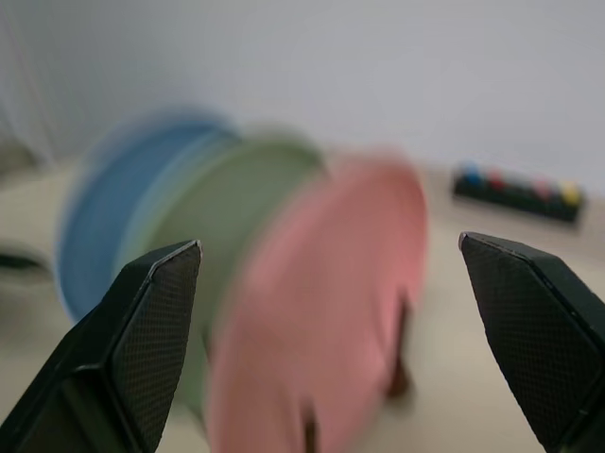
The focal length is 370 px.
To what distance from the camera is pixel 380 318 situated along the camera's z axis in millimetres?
245

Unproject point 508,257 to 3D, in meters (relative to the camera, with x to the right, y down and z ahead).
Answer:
(0.045, 0.007, 0.079)

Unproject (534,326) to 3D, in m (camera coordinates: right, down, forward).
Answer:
(0.046, 0.019, 0.070)

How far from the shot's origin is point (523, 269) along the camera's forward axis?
0.241ft

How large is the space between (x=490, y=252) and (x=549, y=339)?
0.082 feet

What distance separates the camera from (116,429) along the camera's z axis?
2.41 inches

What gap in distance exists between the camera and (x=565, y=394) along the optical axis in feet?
0.207

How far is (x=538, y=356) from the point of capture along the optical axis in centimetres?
7.0

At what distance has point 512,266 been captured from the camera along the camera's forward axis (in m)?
0.077

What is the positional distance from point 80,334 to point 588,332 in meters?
0.081

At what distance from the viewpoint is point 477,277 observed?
3.70 inches

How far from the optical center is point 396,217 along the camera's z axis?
232mm

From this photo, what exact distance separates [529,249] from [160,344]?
0.079 m

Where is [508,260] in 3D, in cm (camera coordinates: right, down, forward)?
(4.5, 0.7, 7.9)

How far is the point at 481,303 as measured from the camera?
0.305 feet

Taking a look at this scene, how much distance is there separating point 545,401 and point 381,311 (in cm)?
17.8

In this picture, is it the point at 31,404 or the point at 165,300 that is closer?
the point at 31,404
